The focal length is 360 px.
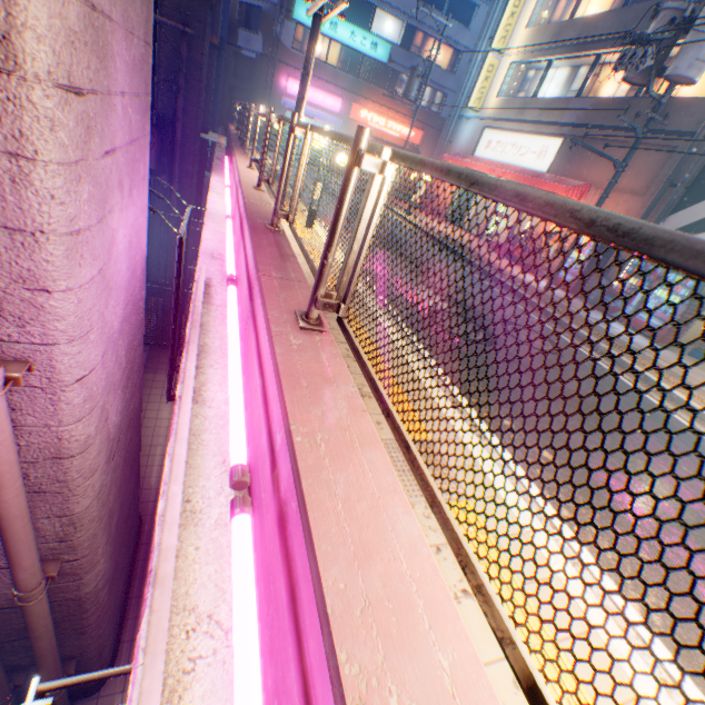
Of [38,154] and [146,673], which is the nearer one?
[146,673]

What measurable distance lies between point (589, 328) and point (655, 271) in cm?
1364

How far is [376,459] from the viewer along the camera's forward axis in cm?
170

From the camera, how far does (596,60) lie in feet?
48.4

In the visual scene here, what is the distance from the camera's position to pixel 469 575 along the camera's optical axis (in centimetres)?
121

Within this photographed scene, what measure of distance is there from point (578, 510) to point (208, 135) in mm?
29514

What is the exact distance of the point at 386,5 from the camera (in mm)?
26707

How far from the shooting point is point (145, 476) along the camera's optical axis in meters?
8.76

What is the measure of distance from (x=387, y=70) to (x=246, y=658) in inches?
1480

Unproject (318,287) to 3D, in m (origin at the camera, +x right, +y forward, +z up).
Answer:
(-0.24, 2.49, 0.45)

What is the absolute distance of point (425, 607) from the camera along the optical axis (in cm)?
119

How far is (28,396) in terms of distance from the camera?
2660 millimetres

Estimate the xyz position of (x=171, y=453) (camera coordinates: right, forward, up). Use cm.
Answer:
(-116, 228, -65)

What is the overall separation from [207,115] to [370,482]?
2937cm

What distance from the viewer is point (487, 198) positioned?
1.32 meters

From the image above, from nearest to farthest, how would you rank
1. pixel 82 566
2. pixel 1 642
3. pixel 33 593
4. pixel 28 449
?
pixel 28 449, pixel 33 593, pixel 82 566, pixel 1 642

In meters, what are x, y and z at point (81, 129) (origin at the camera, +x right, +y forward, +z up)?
(-1.61, 2.11, 1.32)

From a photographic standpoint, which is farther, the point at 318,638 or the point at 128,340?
the point at 128,340

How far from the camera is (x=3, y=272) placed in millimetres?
2180

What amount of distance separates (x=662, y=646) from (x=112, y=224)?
5426 mm

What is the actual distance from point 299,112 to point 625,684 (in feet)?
30.6

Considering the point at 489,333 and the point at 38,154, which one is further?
the point at 489,333

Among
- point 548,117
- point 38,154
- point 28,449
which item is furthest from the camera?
point 548,117
